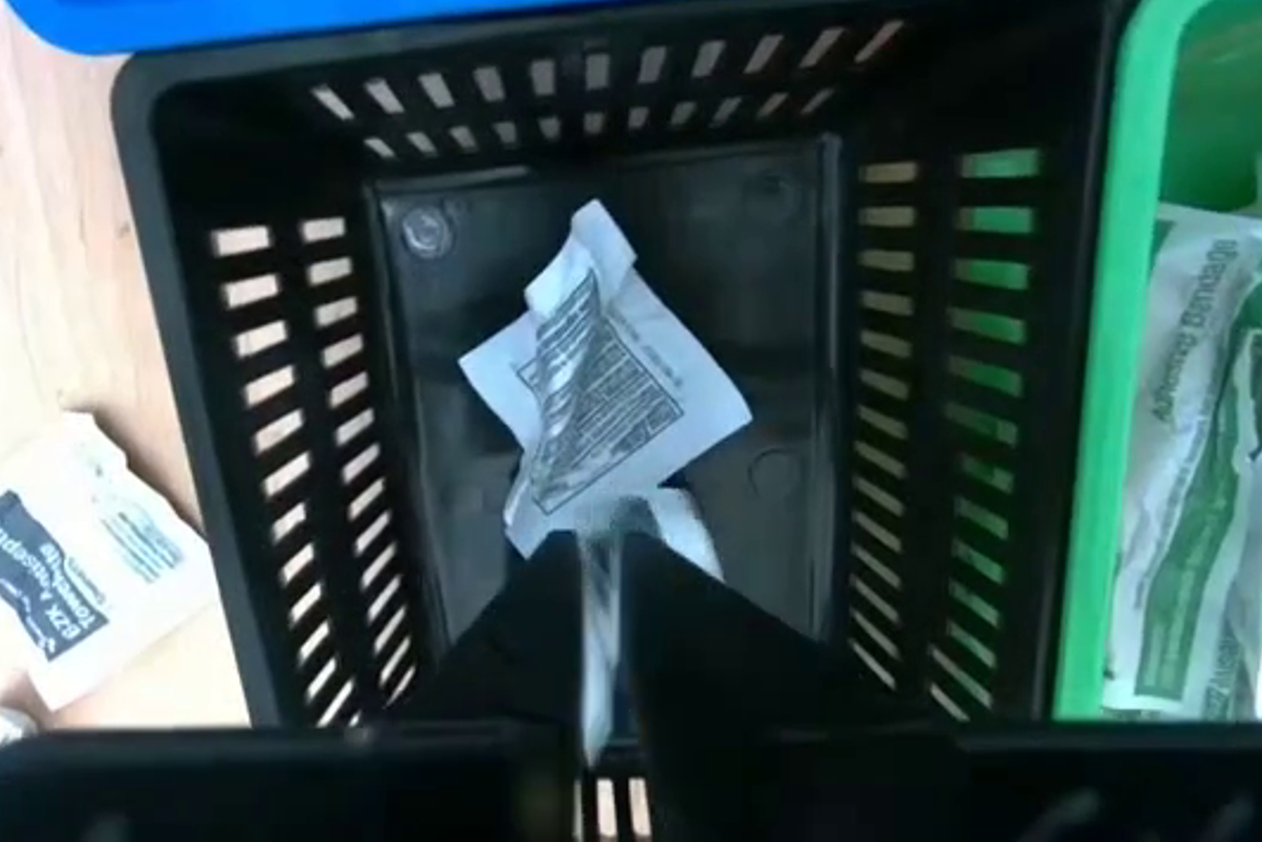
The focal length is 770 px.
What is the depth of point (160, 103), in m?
0.087
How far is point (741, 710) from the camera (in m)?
0.060
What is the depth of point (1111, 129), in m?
0.078
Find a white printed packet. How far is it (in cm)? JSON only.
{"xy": [79, 546], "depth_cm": 15.9}
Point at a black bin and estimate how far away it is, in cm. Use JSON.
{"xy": [829, 143], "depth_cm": 12.8}
